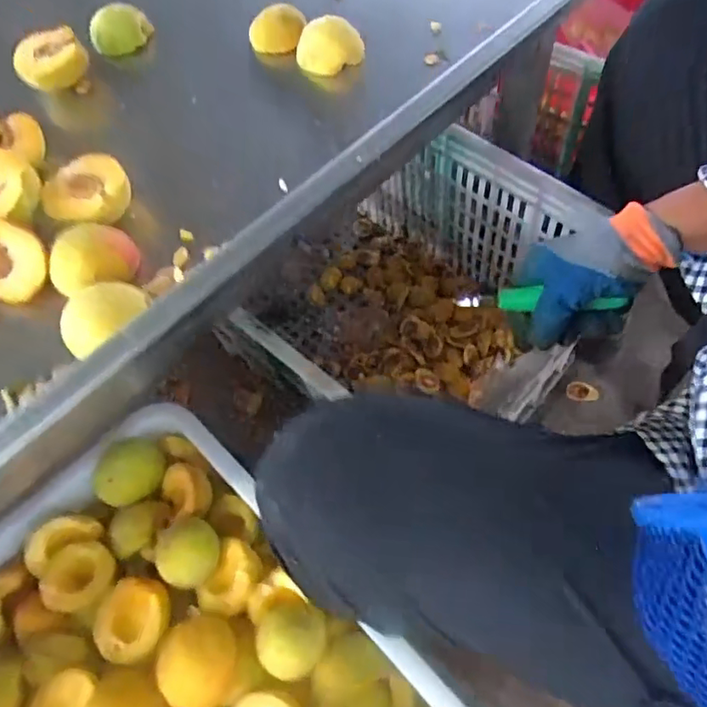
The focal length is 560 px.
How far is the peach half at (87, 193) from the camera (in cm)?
42.7
